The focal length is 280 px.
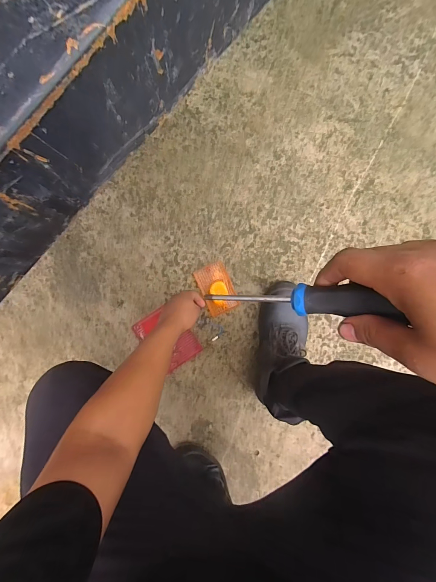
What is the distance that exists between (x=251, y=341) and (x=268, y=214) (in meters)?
0.318

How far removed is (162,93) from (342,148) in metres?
0.581

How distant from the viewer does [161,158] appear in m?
0.671

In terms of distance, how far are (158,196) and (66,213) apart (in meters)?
0.443

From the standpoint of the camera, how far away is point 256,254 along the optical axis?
2.243 feet

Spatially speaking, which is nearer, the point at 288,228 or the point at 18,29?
the point at 18,29

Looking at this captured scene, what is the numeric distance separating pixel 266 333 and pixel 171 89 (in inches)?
19.63

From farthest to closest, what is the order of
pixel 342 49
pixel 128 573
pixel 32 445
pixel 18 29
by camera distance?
1. pixel 342 49
2. pixel 32 445
3. pixel 128 573
4. pixel 18 29

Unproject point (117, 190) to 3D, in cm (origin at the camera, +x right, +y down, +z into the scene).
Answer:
(-24.4, -24.2, 67.0)

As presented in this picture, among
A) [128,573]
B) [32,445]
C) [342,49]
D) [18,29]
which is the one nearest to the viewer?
[18,29]

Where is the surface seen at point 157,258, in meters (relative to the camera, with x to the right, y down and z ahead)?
(-0.150, -0.080, 0.680)

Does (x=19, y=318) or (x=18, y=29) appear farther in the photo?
(x=19, y=318)

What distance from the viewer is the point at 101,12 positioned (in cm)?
16.3

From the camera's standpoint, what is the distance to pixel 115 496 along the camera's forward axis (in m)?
0.285

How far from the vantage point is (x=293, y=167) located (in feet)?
2.216

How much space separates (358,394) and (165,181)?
1.965 feet

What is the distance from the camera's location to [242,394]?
0.697 meters

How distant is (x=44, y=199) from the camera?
22.7 cm

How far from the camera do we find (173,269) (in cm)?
68.3

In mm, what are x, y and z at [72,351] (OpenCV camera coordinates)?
(-361, 149, 687)

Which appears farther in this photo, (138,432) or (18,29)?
(138,432)

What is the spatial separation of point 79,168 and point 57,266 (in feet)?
1.728

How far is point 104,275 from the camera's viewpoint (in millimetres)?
680
